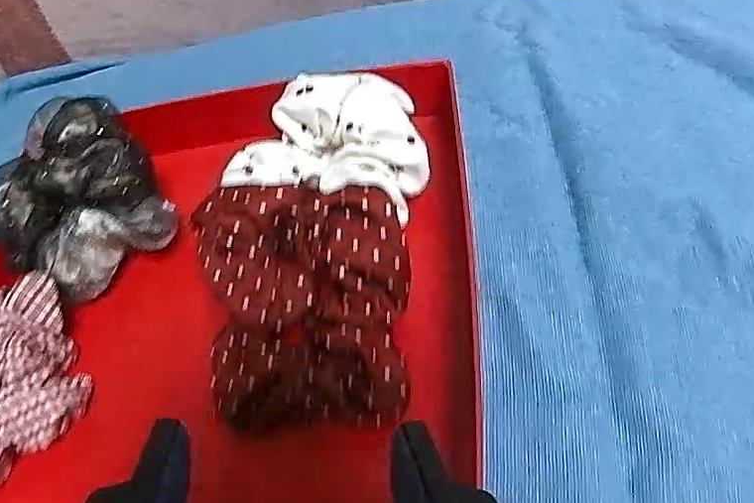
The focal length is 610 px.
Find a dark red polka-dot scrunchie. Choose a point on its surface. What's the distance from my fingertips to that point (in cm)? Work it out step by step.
Where the fingertips would meet: pixel (291, 445), depth ~ 12.9 cm
Dark red polka-dot scrunchie: pixel (306, 271), depth ~ 21.8 cm
Forward = object depth - fingertip depth = 21.8 - 12.9 = 8.9 cm
Right of the fingertips ~ 0.6 cm
Down from the fingertips ~ -3.9 cm
Total distance = sqrt(forward**2 + right**2 + down**2) = sqrt(8.9**2 + 0.6**2 + (-3.9)**2) = 9.7 cm
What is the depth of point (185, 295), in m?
0.271
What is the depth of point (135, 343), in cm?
26.4
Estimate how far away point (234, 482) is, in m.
0.216
